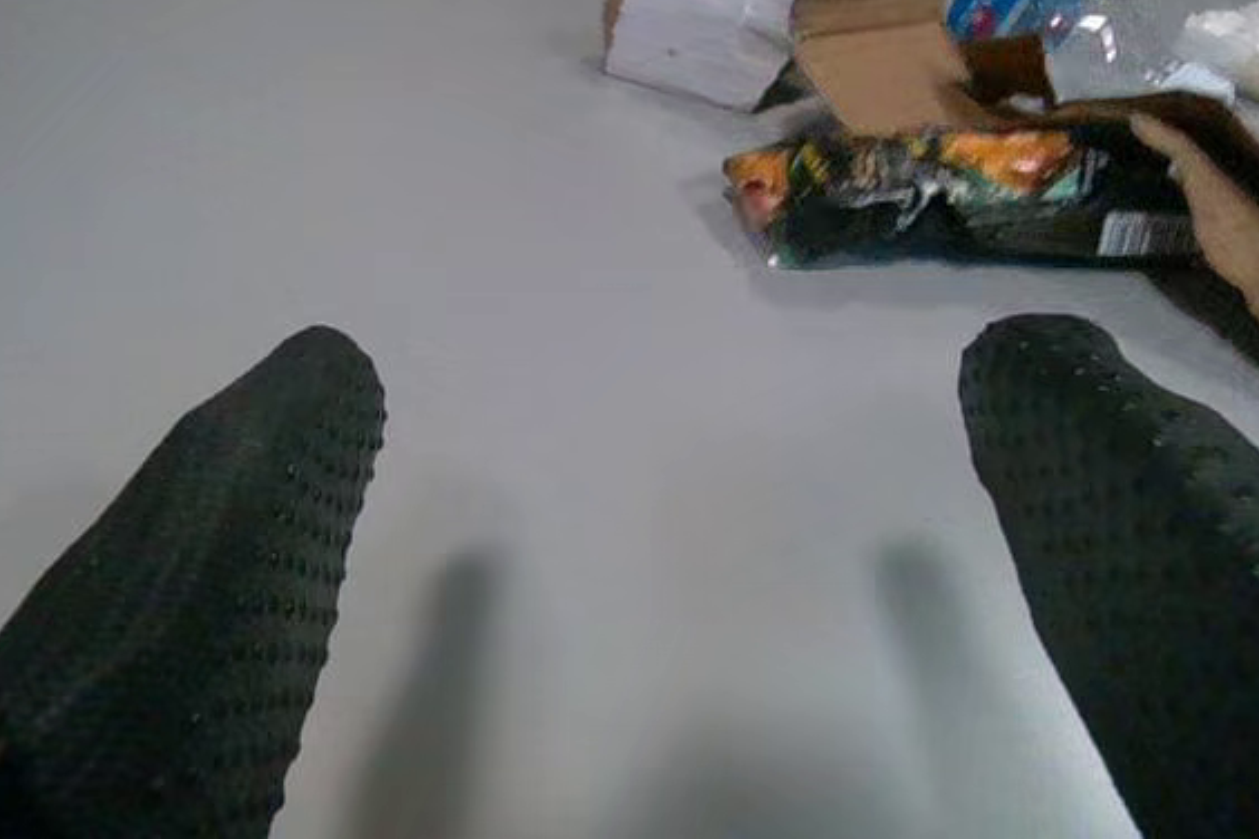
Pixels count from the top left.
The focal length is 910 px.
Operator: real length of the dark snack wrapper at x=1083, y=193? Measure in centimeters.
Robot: 11.4 cm.
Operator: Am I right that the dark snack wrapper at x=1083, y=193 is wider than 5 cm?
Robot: No.
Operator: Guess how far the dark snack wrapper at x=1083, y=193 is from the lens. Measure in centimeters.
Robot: 22.8 cm.
